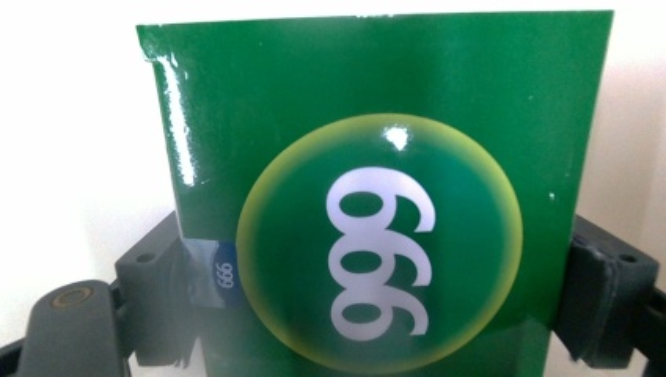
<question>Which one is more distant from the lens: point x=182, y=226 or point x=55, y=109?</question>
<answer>point x=55, y=109</answer>
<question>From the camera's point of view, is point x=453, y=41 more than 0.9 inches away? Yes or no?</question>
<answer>yes</answer>
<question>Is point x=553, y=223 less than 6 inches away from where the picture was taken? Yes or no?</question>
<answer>yes</answer>
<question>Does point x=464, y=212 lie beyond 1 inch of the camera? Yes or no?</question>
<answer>yes</answer>
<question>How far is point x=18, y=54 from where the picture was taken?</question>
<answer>5.2 inches</answer>
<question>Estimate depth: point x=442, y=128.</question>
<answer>2.4 inches</answer>
